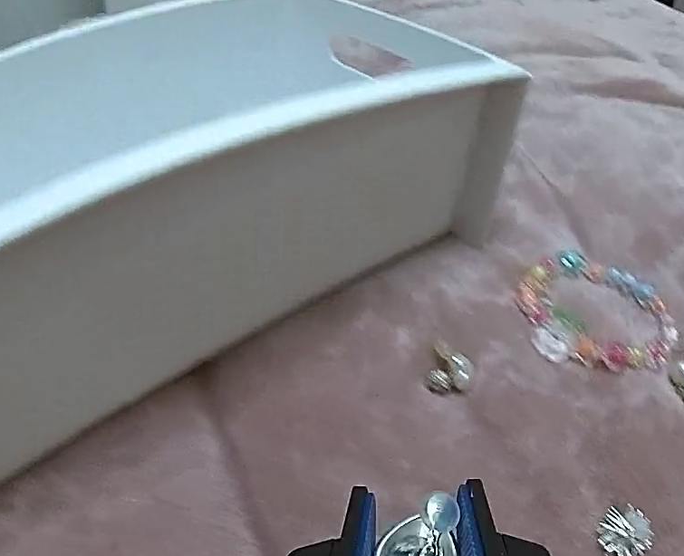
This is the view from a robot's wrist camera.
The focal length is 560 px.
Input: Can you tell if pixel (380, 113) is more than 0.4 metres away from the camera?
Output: No.
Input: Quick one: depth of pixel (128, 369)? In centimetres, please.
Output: 18.4
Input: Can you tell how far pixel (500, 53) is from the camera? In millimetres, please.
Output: 450
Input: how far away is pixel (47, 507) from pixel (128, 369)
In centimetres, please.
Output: 5.7
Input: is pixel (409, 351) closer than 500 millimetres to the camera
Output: Yes.
